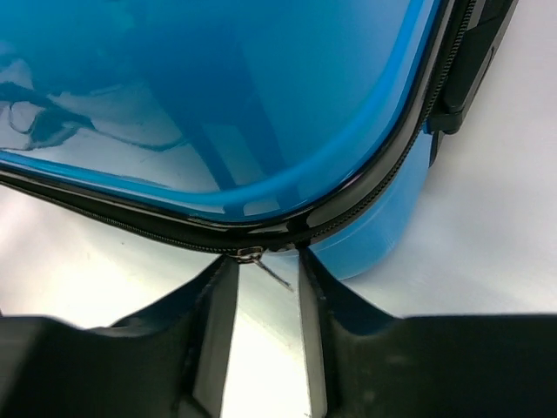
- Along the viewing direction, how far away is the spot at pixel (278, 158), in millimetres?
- Approximately 97 millimetres
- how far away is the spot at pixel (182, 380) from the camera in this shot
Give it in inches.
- Approximately 2.5 inches
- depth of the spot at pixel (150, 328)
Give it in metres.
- Approximately 0.068 metres
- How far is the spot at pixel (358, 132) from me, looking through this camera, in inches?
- Approximately 4.0 inches
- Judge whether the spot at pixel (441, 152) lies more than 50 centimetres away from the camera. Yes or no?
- No
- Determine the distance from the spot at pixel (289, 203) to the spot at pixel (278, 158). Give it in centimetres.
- Approximately 1.8 centimetres
